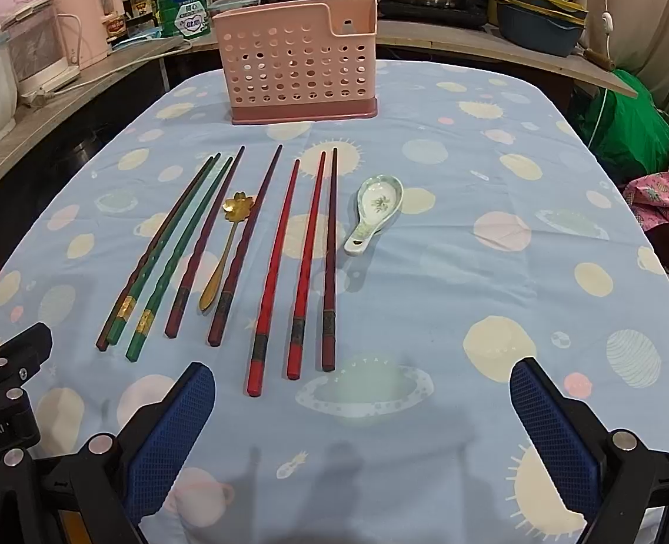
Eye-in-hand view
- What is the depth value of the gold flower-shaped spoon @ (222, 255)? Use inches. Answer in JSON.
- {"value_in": 10.9}
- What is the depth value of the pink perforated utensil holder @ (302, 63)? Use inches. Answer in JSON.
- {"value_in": 14.3}
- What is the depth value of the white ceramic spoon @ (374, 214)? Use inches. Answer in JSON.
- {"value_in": 11.5}
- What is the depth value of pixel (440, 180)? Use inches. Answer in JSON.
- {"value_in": 12.5}
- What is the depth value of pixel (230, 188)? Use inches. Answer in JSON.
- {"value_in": 13.2}
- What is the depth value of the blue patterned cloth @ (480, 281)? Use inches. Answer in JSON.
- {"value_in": 9.4}
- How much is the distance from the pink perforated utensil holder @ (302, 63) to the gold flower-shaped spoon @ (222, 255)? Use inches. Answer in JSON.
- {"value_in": 9.5}
